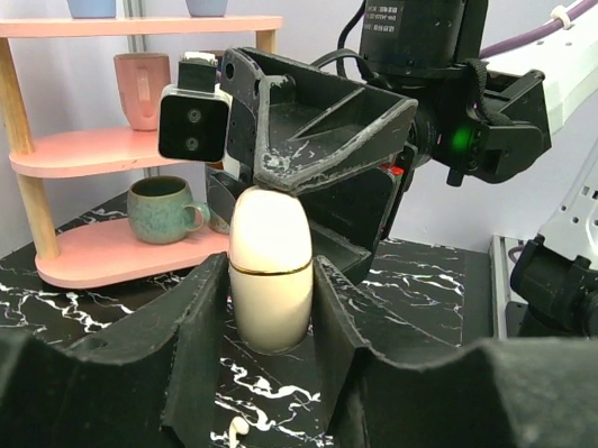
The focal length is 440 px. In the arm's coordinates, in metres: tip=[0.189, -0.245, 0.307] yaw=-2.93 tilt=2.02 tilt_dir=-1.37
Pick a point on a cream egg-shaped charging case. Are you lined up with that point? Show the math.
Cream egg-shaped charging case: pixel (269, 235)
Spot straight below the gripper: (266, 267)
Error right in the image ~ 0.001 m
Error up in the image ~ -0.028 m (as if seen from straight overhead; perspective puts the point's pixel above the landing spot)
Image right, in the arm's axes = (cos(yaw), sin(yaw)) = (cos(-2.93), sin(-2.93)) = (-0.978, -0.210)
Image up, in the arm's axes = (-sin(yaw), cos(yaw)) = (0.210, -0.978)
Move = error right * image right + error up * image up = 0.001 * (-0.978, -0.210) + (-0.028) * (0.210, -0.978) = (-0.007, 0.027) m
Target = tip + move = (0.189, -0.245) + (-0.007, 0.027) = (0.182, -0.218) m
Length of the move = sqrt((-0.007)**2 + 0.027**2) = 0.028 m
Lined up (within 0.02 m)? 0.028 >= 0.02, so no
